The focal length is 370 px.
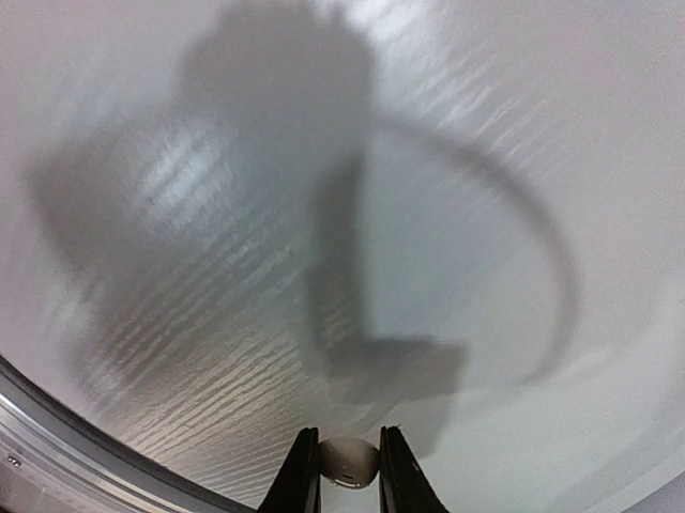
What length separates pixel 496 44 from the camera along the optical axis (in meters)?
0.060

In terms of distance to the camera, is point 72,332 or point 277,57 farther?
point 72,332

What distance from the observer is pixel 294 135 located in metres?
0.069

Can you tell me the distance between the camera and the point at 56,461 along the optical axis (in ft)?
0.463

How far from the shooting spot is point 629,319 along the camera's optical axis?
0.101 meters

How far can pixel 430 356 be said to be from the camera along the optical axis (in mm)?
101

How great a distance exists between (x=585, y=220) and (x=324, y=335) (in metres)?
0.076

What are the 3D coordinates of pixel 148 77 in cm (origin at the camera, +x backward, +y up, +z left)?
(-6.0, 3.6, 3.9)

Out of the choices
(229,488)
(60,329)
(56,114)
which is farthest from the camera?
(229,488)

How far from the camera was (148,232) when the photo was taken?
0.253 ft

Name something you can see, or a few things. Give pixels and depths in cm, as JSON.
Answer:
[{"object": "small white earbud", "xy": [349, 460], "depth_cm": 8.6}]

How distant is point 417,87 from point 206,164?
45 mm

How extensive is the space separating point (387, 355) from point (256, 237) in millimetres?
49

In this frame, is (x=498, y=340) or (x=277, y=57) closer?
(x=277, y=57)

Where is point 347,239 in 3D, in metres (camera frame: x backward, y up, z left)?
(-0.081, 0.003, -0.001)

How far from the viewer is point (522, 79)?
0.064 metres

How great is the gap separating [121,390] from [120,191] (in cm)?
7.6

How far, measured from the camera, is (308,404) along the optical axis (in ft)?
0.359
